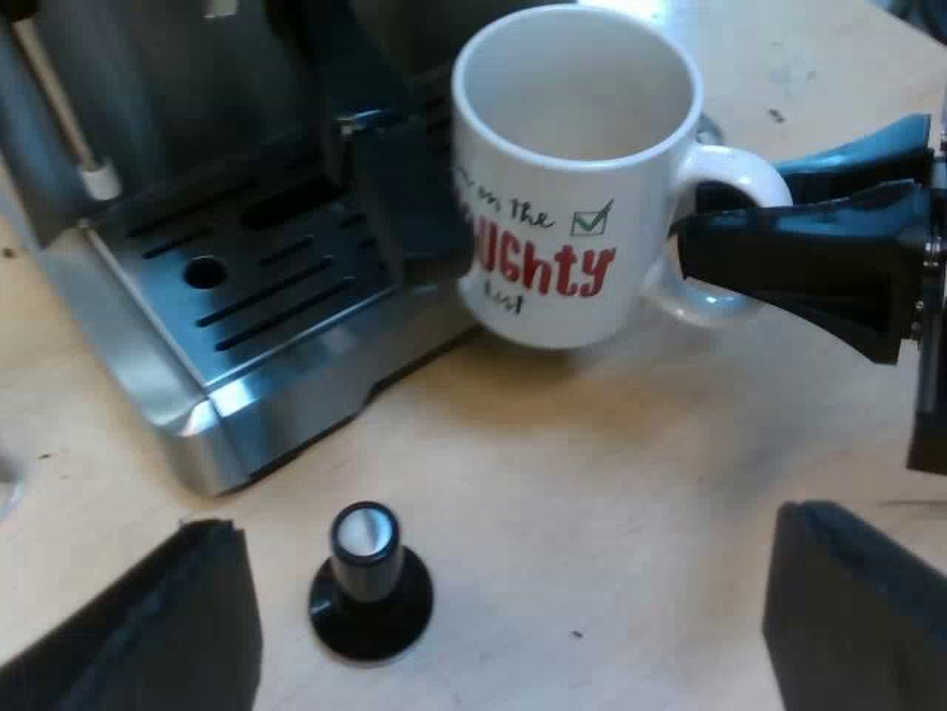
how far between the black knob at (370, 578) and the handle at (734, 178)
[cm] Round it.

18

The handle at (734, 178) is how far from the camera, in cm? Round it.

29

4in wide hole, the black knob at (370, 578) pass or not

Yes

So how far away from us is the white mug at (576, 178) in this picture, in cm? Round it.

28

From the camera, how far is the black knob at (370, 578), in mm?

313

